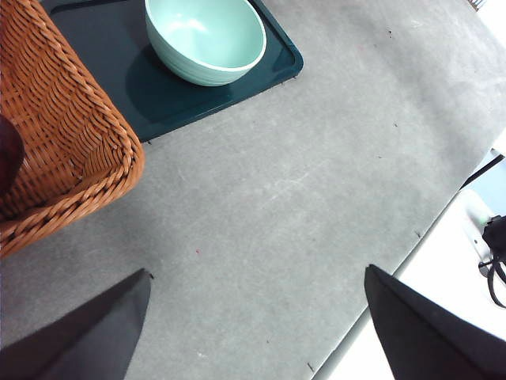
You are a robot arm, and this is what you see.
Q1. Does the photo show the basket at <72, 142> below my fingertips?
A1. No

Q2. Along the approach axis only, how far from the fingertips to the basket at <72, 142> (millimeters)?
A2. 169 millimeters

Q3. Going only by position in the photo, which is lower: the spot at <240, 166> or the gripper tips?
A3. The gripper tips

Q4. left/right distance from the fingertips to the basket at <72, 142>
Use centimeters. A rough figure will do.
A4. Left 15 centimeters

